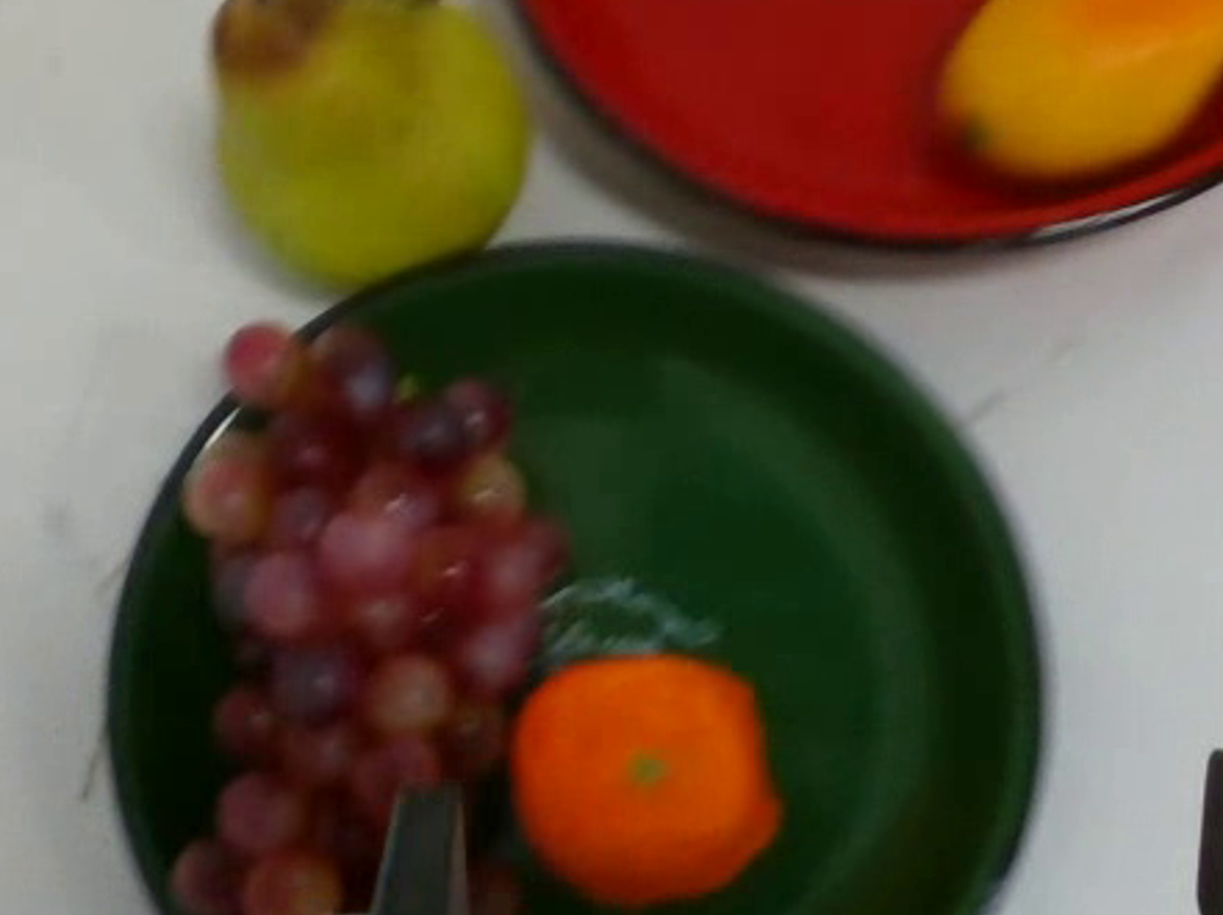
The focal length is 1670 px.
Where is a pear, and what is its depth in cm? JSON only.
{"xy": [364, 126], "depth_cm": 37.9}
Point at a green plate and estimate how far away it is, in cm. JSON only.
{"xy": [861, 569], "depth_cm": 40.8}
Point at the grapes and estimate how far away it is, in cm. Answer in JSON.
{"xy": [359, 625], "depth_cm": 37.5}
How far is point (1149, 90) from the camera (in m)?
0.395
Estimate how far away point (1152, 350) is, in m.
0.424
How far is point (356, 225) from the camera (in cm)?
40.5
